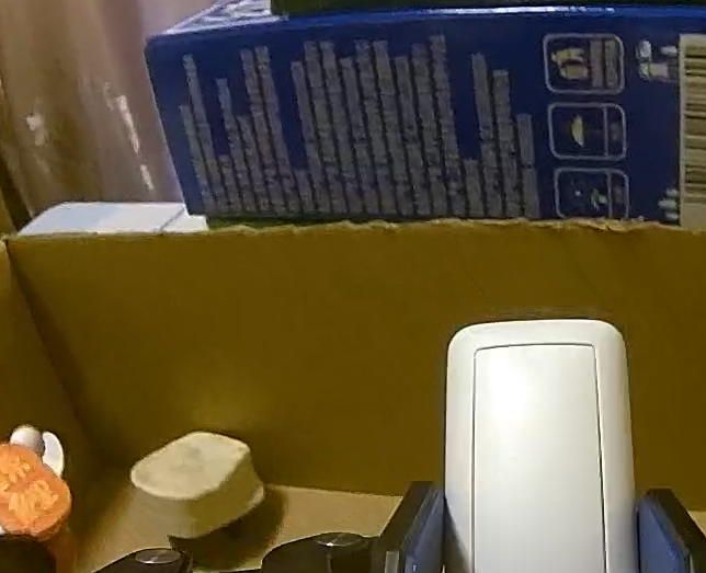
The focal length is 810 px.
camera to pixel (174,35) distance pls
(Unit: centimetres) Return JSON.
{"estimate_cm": 34.5}

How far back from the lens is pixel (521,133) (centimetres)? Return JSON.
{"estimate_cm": 30.0}

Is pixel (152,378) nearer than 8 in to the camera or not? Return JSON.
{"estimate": false}

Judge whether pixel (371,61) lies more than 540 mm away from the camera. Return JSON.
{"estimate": false}

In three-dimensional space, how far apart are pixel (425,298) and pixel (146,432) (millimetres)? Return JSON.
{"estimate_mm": 163}

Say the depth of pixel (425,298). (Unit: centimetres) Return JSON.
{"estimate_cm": 28.0}

